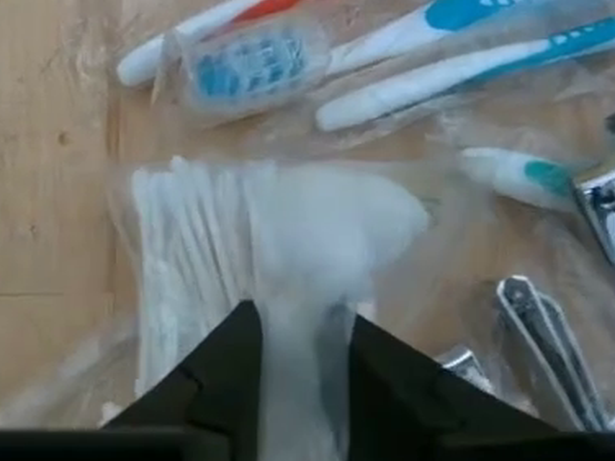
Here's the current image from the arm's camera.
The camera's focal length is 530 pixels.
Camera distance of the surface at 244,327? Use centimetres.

8.9

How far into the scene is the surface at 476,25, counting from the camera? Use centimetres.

14.2

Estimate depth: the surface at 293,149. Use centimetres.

13.7

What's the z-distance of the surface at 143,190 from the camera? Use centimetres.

13.1

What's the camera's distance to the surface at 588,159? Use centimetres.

14.1

